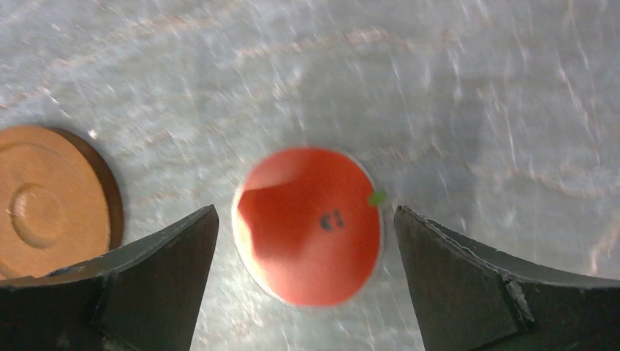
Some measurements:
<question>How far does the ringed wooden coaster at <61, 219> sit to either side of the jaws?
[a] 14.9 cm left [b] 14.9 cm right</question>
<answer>a</answer>
